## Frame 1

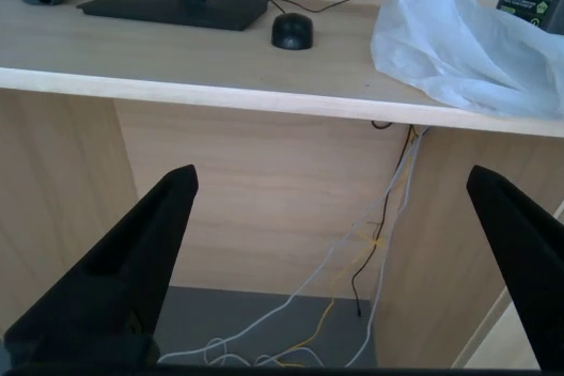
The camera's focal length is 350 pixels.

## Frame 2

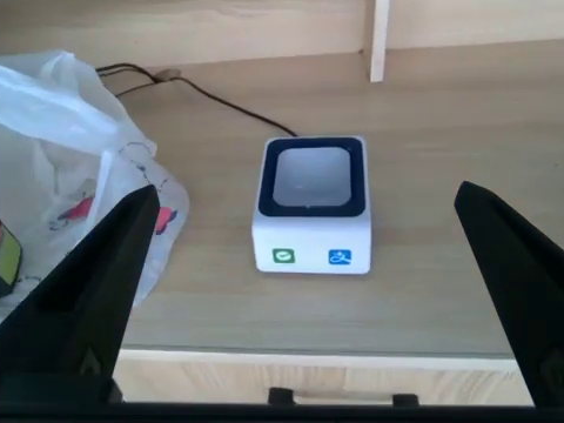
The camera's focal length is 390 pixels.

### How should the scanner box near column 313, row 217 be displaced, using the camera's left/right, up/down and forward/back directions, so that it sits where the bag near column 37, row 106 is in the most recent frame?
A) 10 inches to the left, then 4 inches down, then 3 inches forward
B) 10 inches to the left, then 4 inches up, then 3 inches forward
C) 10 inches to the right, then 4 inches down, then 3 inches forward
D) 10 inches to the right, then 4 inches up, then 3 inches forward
B) 10 inches to the left, then 4 inches up, then 3 inches forward

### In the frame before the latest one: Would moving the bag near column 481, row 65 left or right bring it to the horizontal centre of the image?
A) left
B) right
A) left

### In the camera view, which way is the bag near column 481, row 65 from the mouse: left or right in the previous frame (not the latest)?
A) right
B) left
A) right

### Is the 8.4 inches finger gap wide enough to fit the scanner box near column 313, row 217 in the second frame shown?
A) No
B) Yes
B) Yes

